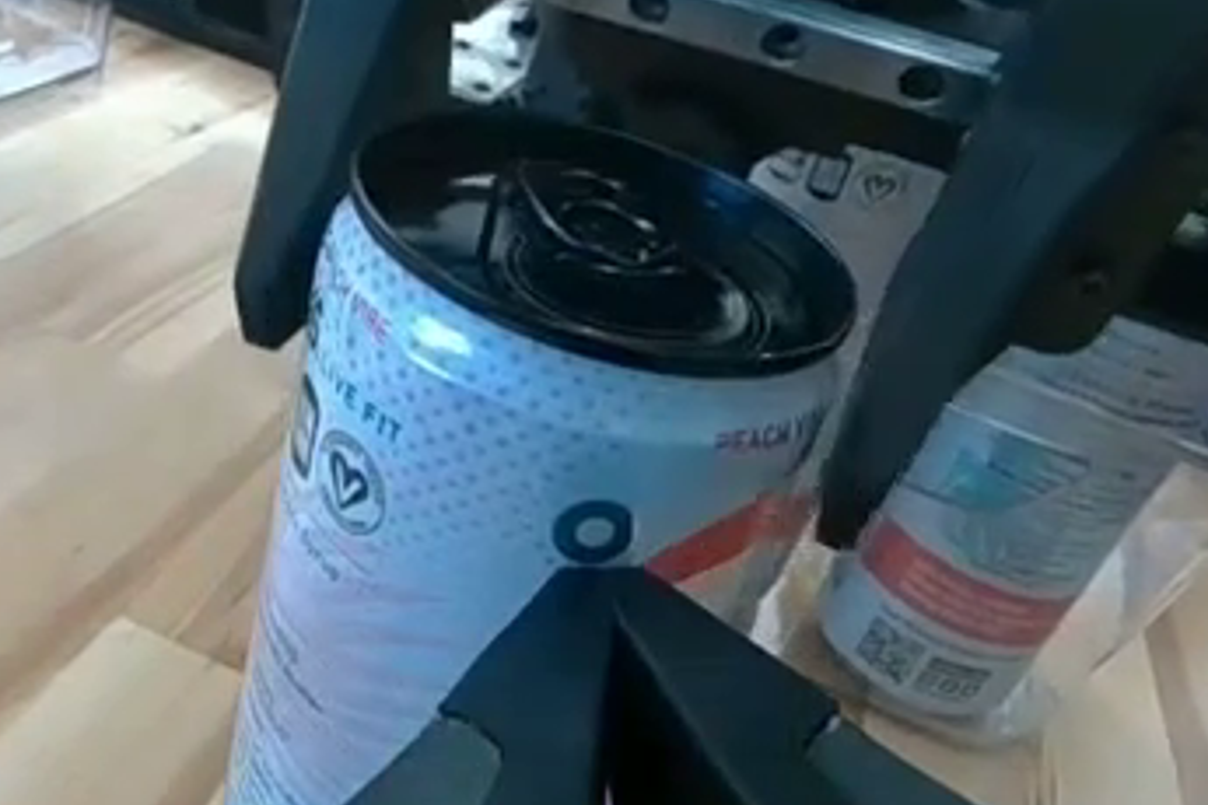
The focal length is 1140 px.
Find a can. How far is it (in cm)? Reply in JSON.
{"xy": [586, 309], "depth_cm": 10.7}
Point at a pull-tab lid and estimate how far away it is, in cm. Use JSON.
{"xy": [593, 239], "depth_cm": 11.6}
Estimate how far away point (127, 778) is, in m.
0.230
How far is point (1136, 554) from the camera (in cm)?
28.7
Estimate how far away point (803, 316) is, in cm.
11.7
